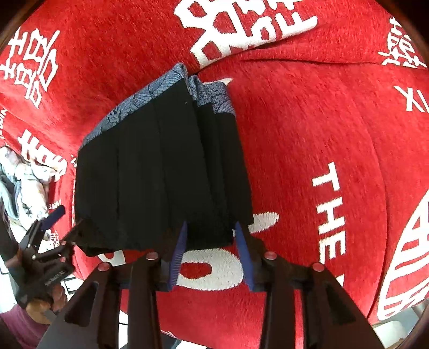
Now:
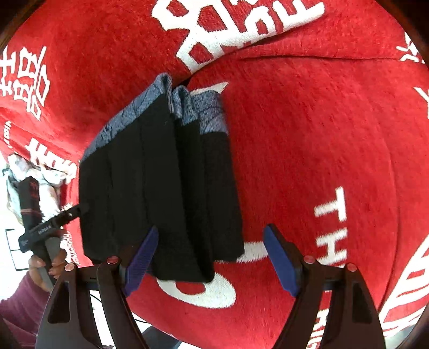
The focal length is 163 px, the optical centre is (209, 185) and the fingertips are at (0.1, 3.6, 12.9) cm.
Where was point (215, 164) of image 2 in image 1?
[229, 143]
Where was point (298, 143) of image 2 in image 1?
[294, 128]
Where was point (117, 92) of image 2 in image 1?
[129, 81]
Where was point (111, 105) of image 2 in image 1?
[121, 93]
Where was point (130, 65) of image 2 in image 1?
[146, 56]
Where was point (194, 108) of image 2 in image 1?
[207, 94]
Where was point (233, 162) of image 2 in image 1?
[241, 144]
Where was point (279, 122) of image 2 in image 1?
[277, 111]
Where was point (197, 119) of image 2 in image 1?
[211, 102]
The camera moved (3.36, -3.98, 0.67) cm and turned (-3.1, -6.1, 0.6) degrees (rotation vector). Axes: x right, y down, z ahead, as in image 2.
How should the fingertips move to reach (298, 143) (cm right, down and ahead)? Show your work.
In image 1: (294, 128)
Lens distortion: too large to triangulate
Depth ~ 11.8 cm
Right of the camera ~ 7.4 cm
Down from the camera ~ -3.5 cm
From the fingertips = (right, down, depth) - fingertips = (7.4, -3.5, 11.8) - (0.1, 3.6, 12.9) = (7.3, -7.1, -1.1) cm
Between the fingers? no
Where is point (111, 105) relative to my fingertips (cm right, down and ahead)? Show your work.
In image 1: (121, 93)
Lens distortion: large, but it has little effect on this depth
With the camera's turn undone = (121, 93) rotated by (3.1, 6.1, -0.6) degrees = (139, 87)
Disparity in x = 139 - 111 = 28 px
Pixels from centre = 139 - 209 = -70 px
Depth = (focal length * move right - pixels from centre * move ahead) / disparity = (163 * 3.36 - (-70) * 0.67) / 28 = (547.68 - (-46.9)) / 28 = 594.58 / 28 = 21.2 cm
Right of the camera ~ -16.3 cm
Down from the camera ~ -13.4 cm
From the fingertips = (right, down, depth) - fingertips = (-16.3, -13.4, 21.2) - (0.1, 3.6, 12.9) = (-16.4, -17.0, 8.3) cm
Between the fingers? no
